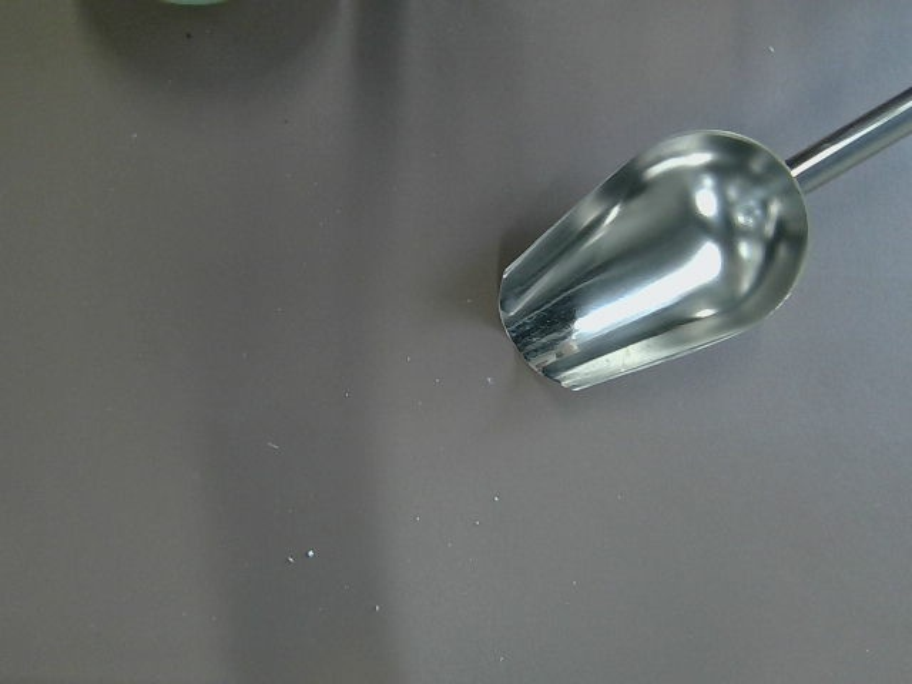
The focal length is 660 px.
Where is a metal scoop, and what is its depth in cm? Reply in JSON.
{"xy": [656, 264], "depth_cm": 32.2}
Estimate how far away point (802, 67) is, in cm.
34.2
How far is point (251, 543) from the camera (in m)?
0.348
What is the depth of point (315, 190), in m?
0.341
